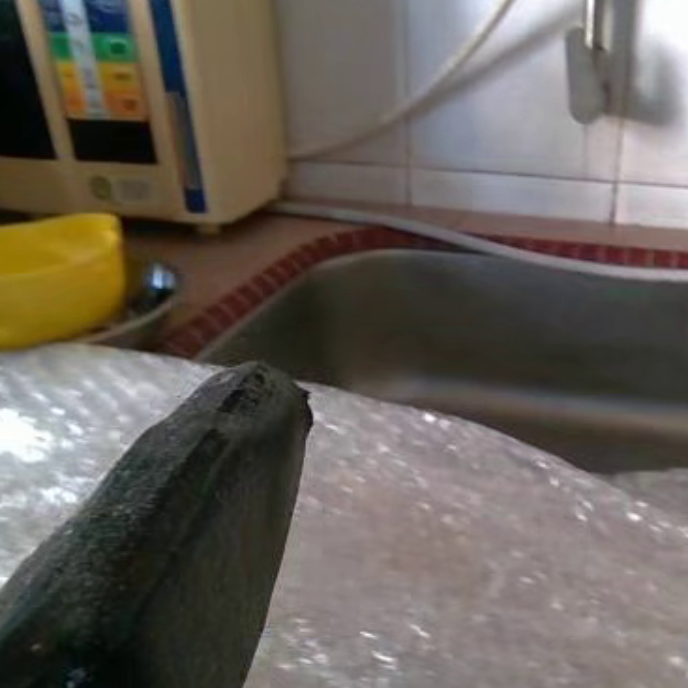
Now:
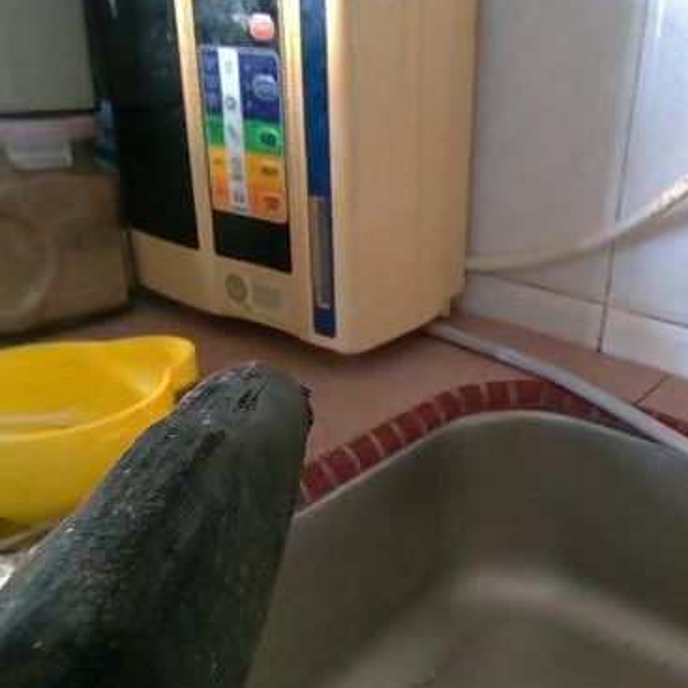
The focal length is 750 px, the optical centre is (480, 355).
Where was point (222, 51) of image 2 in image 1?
out of view
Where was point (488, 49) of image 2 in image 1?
out of view
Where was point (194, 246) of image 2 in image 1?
[49, 156]
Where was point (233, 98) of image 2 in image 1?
[76, 14]
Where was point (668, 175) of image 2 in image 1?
[440, 53]
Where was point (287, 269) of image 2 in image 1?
[153, 161]
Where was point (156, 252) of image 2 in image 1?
[6, 170]
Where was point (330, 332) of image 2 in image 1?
[202, 209]
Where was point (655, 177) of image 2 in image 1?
[431, 56]
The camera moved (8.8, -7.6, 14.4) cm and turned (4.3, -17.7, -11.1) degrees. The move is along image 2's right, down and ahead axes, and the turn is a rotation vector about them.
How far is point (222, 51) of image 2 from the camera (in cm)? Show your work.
Match in image 1: out of view, so can't triangulate
Depth ≈ 45.3 cm
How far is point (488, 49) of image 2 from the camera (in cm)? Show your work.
Match in image 1: out of view, so can't triangulate
Depth ≈ 54.9 cm
